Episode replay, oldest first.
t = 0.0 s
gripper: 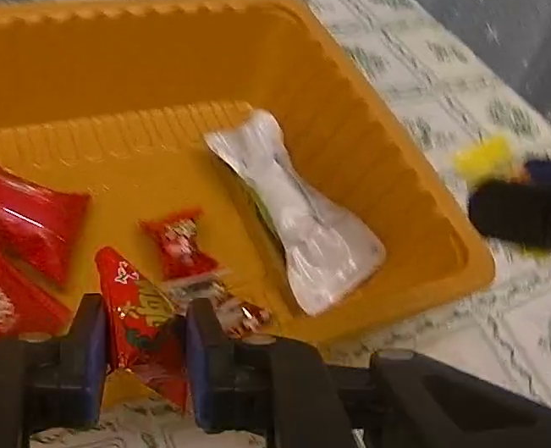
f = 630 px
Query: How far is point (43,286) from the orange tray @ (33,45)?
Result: About 12.6 centimeters.
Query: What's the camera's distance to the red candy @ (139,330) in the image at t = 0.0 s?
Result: About 14.1 centimeters.
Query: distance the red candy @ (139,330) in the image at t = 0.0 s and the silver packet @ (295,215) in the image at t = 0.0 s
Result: About 18.5 centimeters.
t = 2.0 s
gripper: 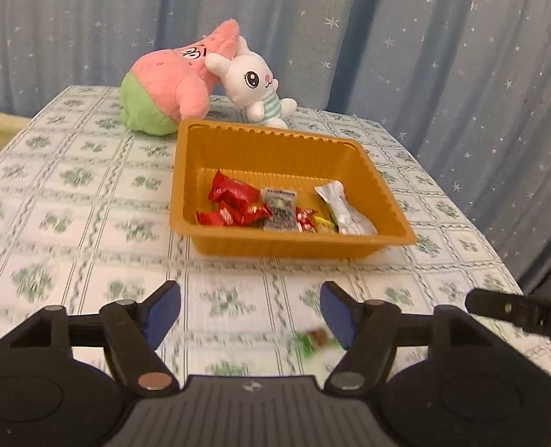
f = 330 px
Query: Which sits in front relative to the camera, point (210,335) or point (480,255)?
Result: Point (210,335).
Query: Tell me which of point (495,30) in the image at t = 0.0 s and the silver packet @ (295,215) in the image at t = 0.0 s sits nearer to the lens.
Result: The silver packet @ (295,215) in the image at t = 0.0 s.
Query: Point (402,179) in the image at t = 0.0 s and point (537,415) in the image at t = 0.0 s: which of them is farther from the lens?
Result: Point (402,179) in the image at t = 0.0 s.
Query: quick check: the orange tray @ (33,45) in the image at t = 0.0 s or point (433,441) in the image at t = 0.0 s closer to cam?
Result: Point (433,441) in the image at t = 0.0 s.
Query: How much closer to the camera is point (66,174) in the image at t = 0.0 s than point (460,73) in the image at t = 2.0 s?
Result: 43.1 centimeters.
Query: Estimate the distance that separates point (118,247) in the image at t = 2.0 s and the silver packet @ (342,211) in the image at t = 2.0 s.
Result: About 28.1 centimeters.
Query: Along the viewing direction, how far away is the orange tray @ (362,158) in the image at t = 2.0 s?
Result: About 46.7 centimeters.
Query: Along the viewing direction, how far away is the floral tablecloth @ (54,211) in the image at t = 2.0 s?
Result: About 33.2 centimeters.
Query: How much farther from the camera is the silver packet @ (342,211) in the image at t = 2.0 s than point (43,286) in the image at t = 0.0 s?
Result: 15.7 centimeters.
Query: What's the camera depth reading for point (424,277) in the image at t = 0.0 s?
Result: About 29.9 centimeters.
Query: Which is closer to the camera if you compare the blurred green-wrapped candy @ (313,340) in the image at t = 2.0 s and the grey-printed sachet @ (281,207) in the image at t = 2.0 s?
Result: The blurred green-wrapped candy.
